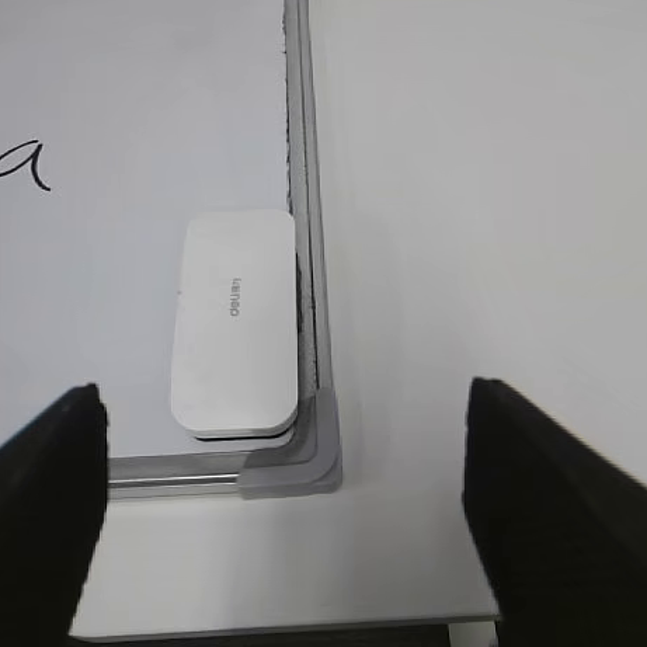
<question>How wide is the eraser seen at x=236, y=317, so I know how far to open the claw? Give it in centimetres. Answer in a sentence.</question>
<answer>In reality, the eraser seen at x=236, y=317 is 6.1 cm wide.</answer>
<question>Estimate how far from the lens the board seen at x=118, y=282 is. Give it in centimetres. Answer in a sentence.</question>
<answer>The range from the camera to the board seen at x=118, y=282 is 39.8 cm.</answer>
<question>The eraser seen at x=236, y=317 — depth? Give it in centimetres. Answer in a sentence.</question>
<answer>The range from the camera to the eraser seen at x=236, y=317 is 35.1 cm.</answer>
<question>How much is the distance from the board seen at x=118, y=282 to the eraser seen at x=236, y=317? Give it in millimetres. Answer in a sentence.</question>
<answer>The direct distance between the board seen at x=118, y=282 and the eraser seen at x=236, y=317 works out to 87 mm.</answer>
